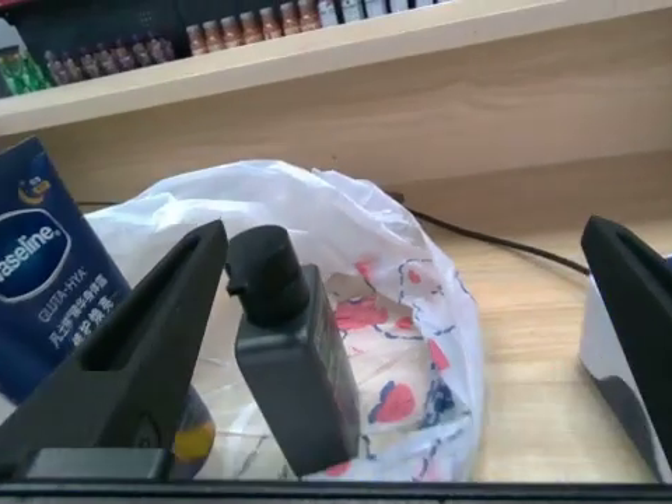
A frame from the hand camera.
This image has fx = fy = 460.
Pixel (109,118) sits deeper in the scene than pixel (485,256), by 14 cm.
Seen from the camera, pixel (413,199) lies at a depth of 47 cm.
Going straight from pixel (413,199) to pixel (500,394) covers 26 cm.
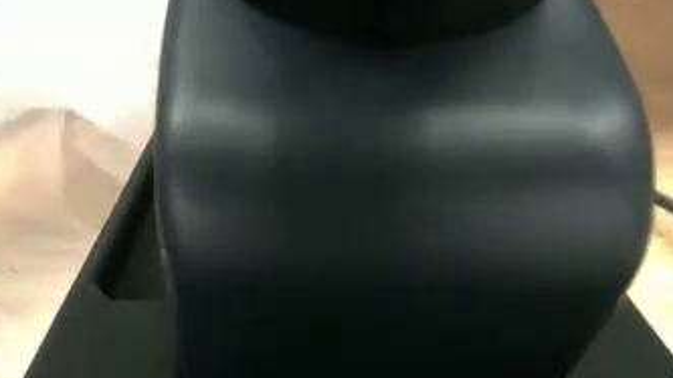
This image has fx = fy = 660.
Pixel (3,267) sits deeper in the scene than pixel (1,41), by 4 cm.
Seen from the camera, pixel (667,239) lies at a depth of 26 cm.
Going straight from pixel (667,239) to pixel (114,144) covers 21 cm.
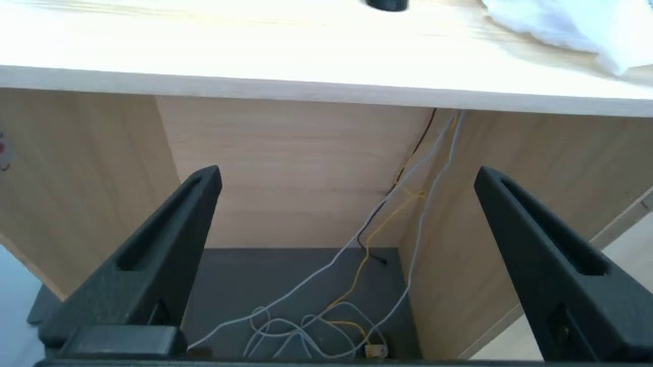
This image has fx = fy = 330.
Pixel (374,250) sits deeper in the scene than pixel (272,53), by 90 cm.
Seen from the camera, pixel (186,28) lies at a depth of 28 cm.
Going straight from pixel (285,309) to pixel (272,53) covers 90 cm.
